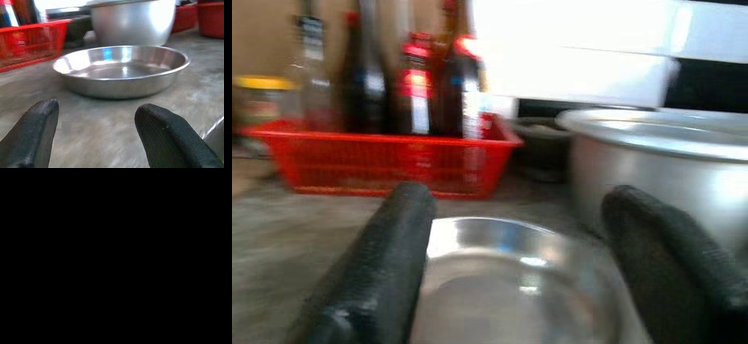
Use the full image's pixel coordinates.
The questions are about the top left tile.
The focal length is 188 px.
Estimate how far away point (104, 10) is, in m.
0.406
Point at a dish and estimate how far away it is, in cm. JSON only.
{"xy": [120, 71], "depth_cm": 30.4}
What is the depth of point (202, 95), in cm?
21.5
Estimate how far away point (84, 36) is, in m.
0.573
